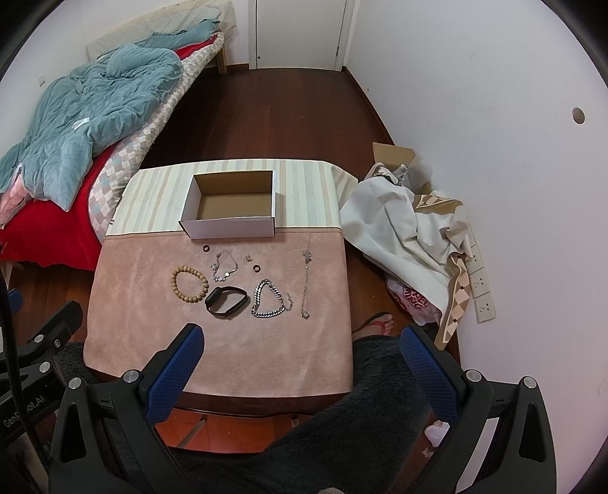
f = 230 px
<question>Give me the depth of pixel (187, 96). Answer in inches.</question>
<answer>58.0</answer>
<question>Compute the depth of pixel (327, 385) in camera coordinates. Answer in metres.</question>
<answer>0.360</answer>
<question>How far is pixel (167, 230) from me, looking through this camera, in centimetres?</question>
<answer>45.8</answer>
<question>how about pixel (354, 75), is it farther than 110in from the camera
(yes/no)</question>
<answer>no</answer>
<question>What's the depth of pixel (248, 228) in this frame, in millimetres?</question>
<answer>432</answer>
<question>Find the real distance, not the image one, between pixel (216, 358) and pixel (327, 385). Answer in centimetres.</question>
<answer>19.7</answer>
